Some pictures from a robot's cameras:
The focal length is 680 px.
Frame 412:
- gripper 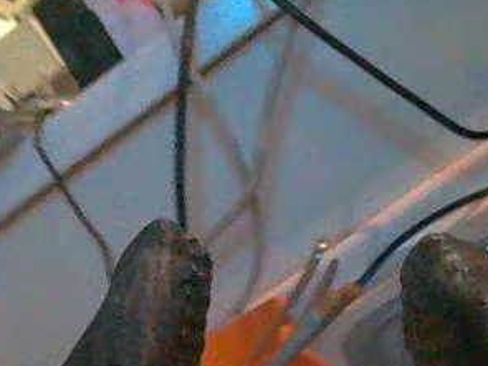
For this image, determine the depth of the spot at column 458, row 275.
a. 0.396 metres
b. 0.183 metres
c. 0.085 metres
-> c. 0.085 metres
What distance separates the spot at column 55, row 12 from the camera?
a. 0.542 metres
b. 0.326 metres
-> a. 0.542 metres
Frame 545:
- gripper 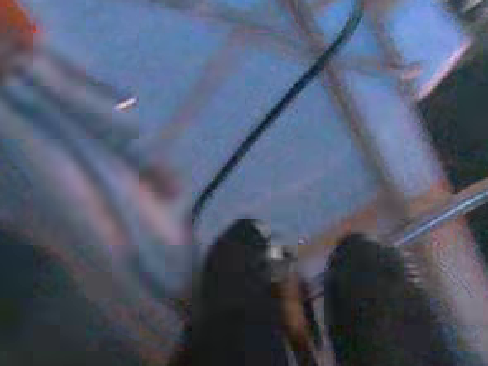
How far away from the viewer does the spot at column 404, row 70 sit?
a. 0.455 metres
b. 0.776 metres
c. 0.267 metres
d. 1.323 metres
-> a. 0.455 metres
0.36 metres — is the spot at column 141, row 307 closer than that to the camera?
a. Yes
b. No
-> b. No
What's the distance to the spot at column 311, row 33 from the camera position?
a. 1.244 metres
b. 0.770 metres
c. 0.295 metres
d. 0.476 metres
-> d. 0.476 metres
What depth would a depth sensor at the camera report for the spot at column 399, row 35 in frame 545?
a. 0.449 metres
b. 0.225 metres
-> a. 0.449 metres
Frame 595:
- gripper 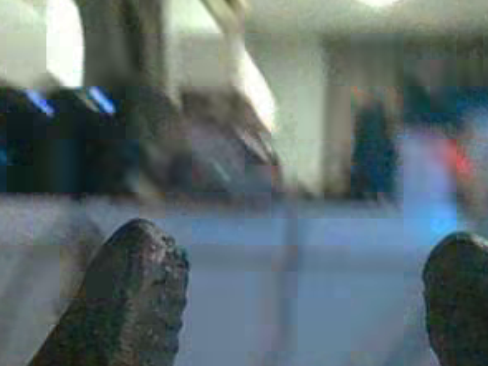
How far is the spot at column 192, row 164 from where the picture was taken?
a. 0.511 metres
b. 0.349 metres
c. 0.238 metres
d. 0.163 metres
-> a. 0.511 metres
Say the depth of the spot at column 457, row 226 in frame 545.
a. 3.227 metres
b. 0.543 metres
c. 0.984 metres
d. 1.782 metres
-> b. 0.543 metres
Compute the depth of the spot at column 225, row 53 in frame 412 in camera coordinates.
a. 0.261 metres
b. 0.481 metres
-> b. 0.481 metres
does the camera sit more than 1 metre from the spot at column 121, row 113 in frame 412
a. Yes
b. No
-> b. No
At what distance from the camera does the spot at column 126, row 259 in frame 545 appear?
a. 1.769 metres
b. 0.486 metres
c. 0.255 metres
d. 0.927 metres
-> b. 0.486 metres
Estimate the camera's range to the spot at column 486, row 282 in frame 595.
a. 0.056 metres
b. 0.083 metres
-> b. 0.083 metres
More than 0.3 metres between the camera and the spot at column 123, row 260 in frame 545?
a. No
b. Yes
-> b. Yes
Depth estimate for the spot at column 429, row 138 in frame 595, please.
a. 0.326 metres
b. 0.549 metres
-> b. 0.549 metres
